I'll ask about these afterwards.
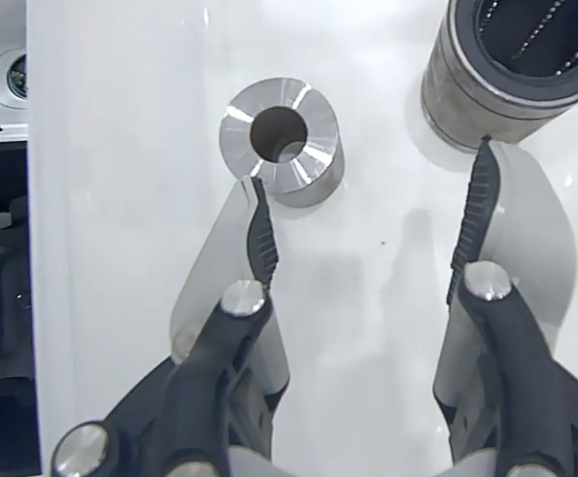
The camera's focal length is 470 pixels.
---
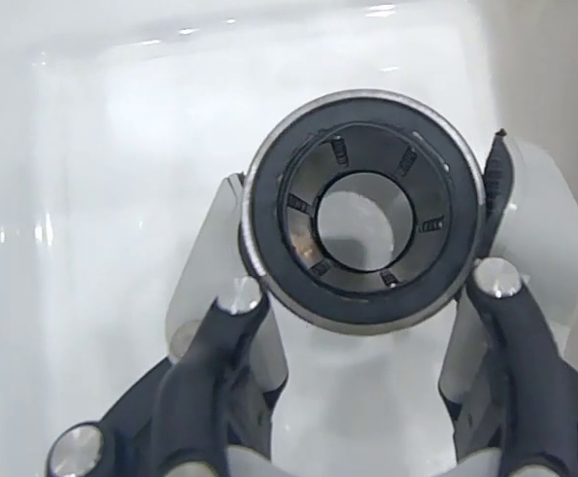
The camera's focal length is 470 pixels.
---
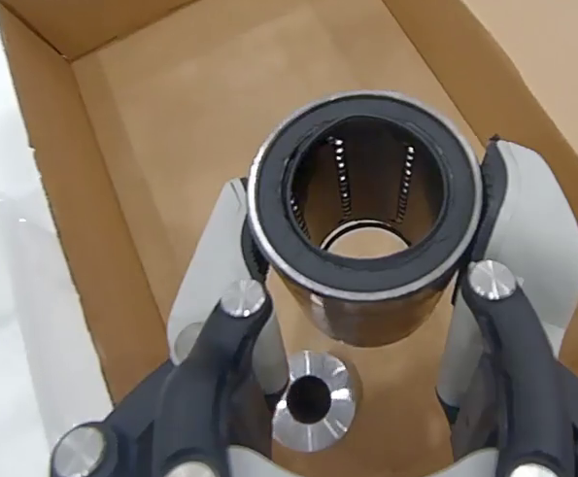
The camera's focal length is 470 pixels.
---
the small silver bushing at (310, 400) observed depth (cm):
20
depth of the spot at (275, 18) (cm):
29
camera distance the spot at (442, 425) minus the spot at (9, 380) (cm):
-6
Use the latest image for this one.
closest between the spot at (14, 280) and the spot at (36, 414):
spot at (14, 280)
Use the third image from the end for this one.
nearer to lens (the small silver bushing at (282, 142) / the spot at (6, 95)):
small silver bushing at (282, 142)
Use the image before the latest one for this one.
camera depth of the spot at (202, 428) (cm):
7
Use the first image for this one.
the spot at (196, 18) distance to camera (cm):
20
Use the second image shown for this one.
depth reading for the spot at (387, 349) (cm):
16
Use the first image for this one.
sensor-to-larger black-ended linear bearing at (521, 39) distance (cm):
14
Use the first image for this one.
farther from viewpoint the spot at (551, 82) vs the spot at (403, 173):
spot at (403, 173)
